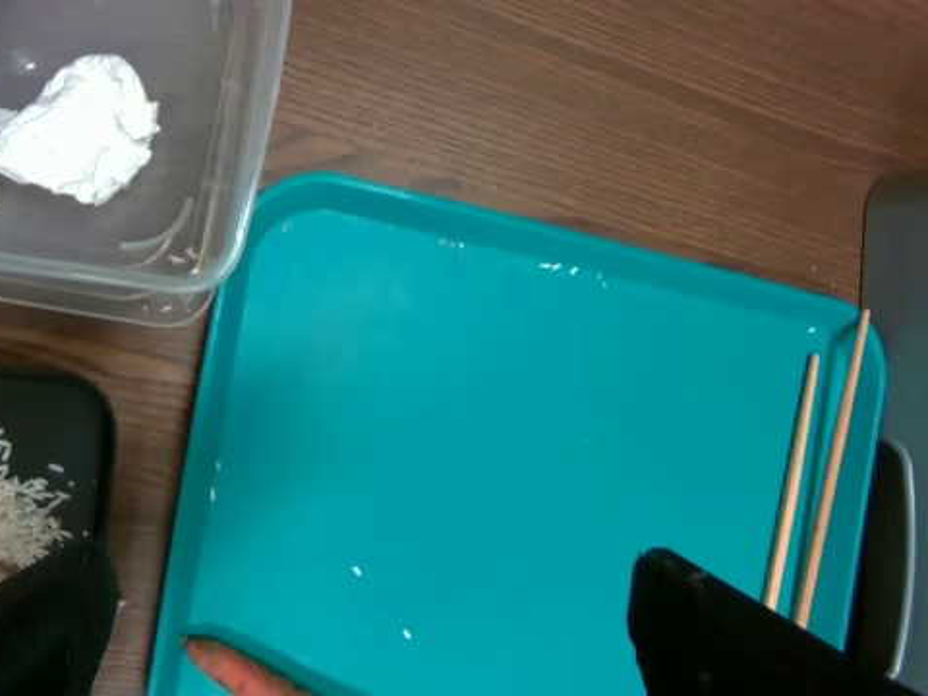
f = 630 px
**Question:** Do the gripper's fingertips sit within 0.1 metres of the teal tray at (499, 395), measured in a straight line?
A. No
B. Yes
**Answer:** A. No

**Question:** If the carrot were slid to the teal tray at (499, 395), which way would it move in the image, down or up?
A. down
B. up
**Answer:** B. up

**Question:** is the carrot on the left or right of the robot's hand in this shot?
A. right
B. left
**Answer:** B. left

